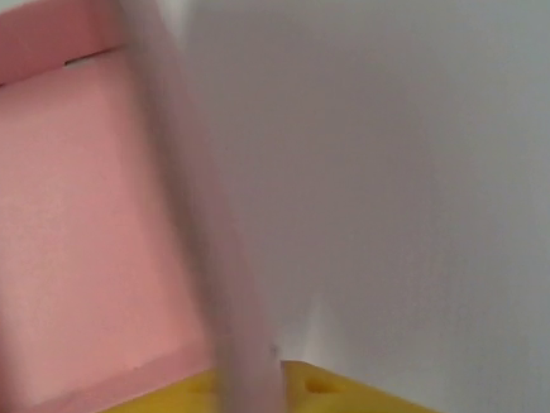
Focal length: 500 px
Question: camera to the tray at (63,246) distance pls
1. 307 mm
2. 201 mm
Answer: 2. 201 mm

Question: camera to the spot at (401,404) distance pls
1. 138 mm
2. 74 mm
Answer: 2. 74 mm

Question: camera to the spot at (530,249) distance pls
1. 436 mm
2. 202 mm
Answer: 2. 202 mm

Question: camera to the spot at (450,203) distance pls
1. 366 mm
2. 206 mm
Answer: 2. 206 mm

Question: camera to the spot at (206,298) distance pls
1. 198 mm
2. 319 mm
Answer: 1. 198 mm

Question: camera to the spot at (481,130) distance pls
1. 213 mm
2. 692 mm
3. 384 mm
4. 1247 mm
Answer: 1. 213 mm

